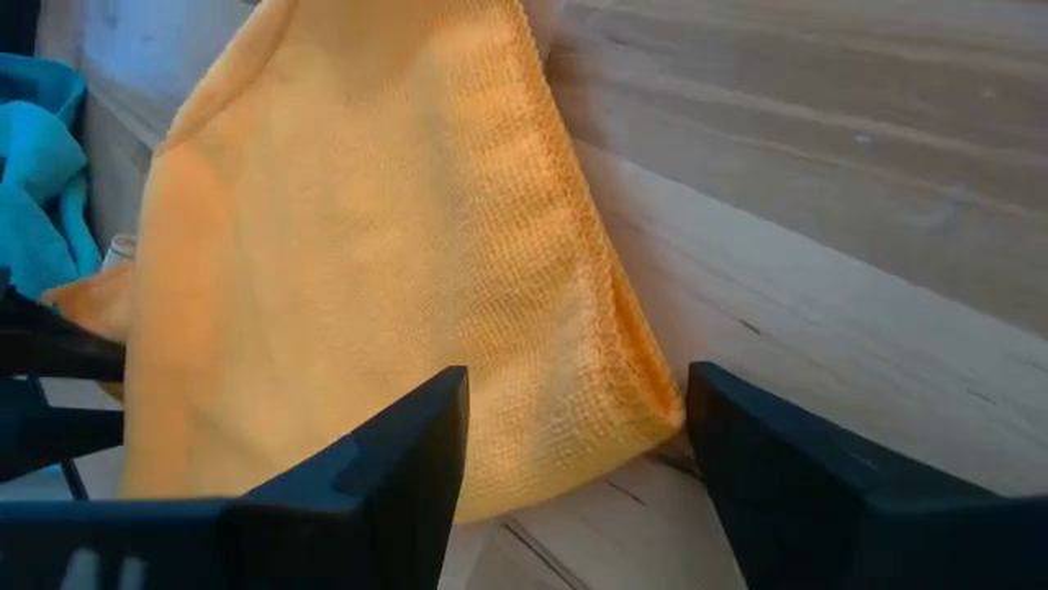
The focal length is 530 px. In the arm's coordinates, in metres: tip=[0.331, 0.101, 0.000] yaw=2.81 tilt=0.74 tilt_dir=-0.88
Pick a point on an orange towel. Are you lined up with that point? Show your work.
Orange towel: pixel (377, 248)
Spot straight below the gripper: (580, 387)
Error right in the picture ≈ -0.073 m
Error up in the picture ≈ 0.033 m
Picture right, in the arm's axes = (cos(yaw), sin(yaw)) = (cos(2.81), sin(2.81)) = (-0.946, 0.326)
Picture up, in the arm's axes = (-sin(yaw), cos(yaw)) = (-0.326, -0.946)
Move = error right × picture right + error up × picture up = -0.073 × (-0.946, 0.326) + 0.033 × (-0.326, -0.946) = (0.058, -0.055) m
Goal = tip + move = (0.331, 0.101) + (0.058, -0.055) = (0.389, 0.046) m
Length of the move = √(0.058² + (-0.055)²) = 0.080 m
Lined up (within 0.02 m)? 0.080 ≥ 0.02, so no
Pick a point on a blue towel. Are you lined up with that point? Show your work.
Blue towel: pixel (49, 251)
Spot straight below the gripper: (580, 387)
Error right in the picture ≈ -0.341 m
Error up in the picture ≈ 0.044 m
Picture right, in the arm's axes = (cos(yaw), sin(yaw)) = (cos(2.81), sin(2.81)) = (-0.946, 0.326)
Picture up, in the arm's axes = (-sin(yaw), cos(yaw)) = (-0.326, -0.946)
Move = error right × picture right + error up × picture up = -0.341 × (-0.946, 0.326) + 0.044 × (-0.326, -0.946) = (0.308, -0.153) m
Goal = tip + move = (0.331, 0.101) + (0.308, -0.153) = (0.639, -0.052) m
Length of the move = √(0.308² + (-0.153)²) = 0.344 m
Lined up (within 0.02 m)? 0.344 ≥ 0.02, so no
